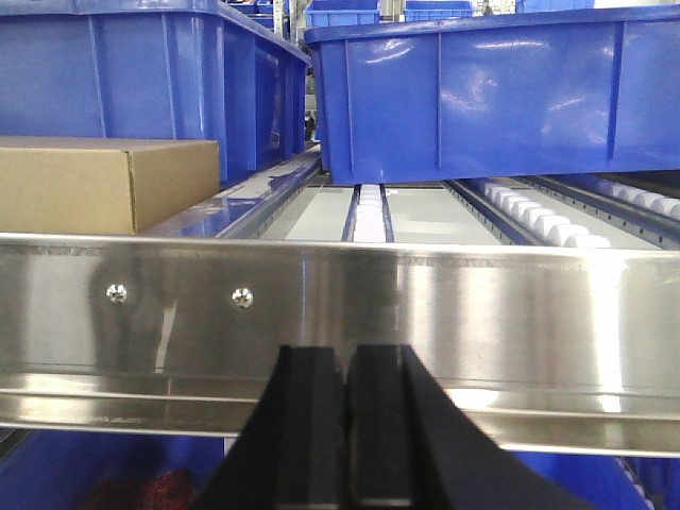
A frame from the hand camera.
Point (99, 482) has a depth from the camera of 33.2 inches.
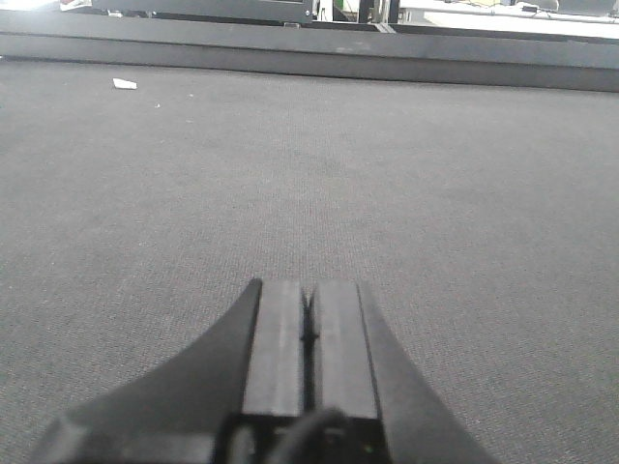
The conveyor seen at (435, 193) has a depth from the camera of 19.0 inches.
